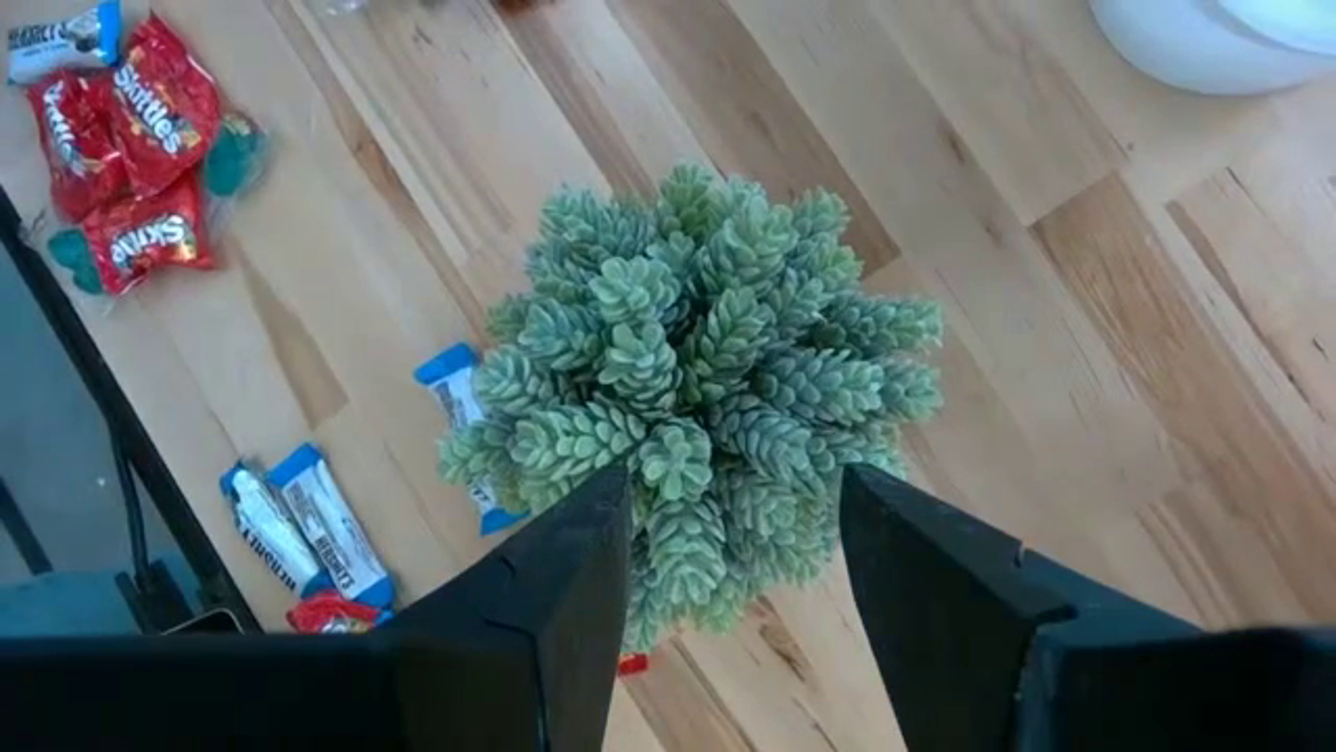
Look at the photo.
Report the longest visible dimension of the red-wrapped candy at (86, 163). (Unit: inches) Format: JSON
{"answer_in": 2.9}
